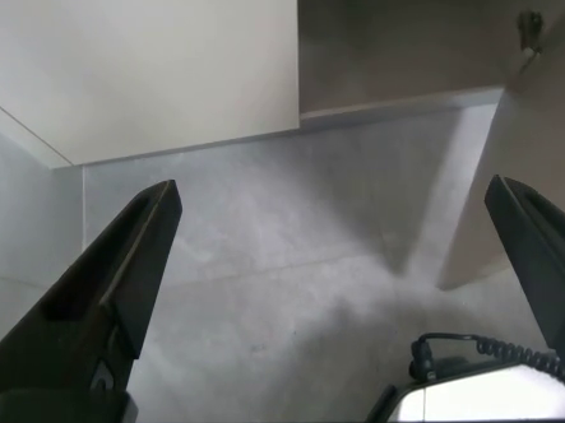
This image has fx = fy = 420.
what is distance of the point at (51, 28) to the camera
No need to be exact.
17 inches

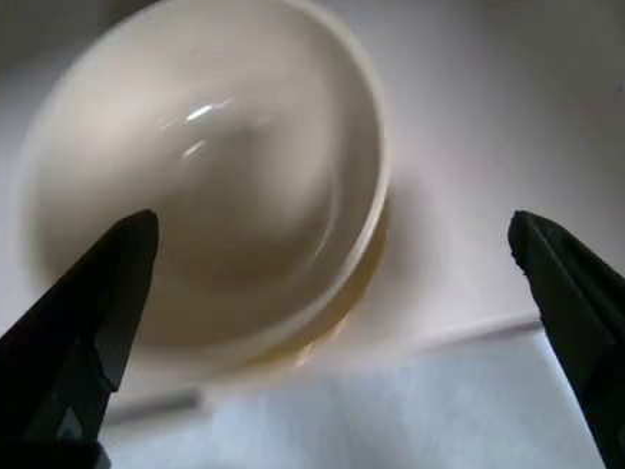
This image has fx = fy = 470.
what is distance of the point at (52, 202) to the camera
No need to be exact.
7 inches

